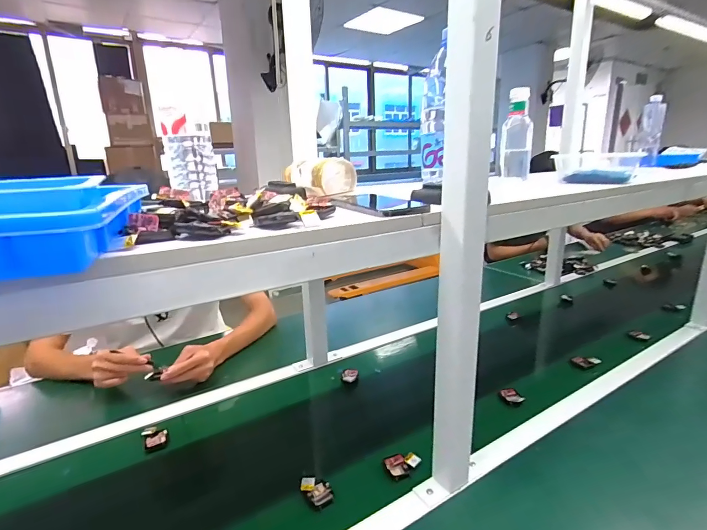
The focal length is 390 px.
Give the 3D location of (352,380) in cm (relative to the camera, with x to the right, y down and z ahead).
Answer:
(-0.3, 24.6, 83.0)

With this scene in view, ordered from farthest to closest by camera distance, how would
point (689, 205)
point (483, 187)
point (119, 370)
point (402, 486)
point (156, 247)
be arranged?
point (689, 205)
point (119, 370)
point (402, 486)
point (483, 187)
point (156, 247)

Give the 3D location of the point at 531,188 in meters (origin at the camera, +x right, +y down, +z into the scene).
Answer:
(0.408, -0.176, 0.897)

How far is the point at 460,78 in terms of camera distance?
433 mm

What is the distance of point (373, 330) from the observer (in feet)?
4.06

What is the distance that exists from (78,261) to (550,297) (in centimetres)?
139.7

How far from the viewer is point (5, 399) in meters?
0.83

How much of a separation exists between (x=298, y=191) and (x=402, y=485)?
1.618 ft

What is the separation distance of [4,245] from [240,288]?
0.621 ft

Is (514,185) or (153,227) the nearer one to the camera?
(153,227)

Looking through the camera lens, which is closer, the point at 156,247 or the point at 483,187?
the point at 156,247

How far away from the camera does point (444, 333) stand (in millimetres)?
521

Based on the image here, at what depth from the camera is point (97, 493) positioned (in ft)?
2.14

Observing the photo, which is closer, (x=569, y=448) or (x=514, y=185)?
(x=569, y=448)

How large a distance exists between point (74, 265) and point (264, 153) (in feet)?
8.06

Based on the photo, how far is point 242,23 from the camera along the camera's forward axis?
2.35 m

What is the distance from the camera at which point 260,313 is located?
41.57 inches

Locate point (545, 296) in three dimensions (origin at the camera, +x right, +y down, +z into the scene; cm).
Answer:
(65.4, 10.6, 133.1)

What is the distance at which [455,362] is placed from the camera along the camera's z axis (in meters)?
0.53

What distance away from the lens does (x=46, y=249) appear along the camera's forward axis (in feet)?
0.84

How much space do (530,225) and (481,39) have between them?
1.31 metres

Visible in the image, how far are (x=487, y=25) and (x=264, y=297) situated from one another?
83.6 cm

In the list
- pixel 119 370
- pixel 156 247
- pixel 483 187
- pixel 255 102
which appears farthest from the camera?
pixel 255 102
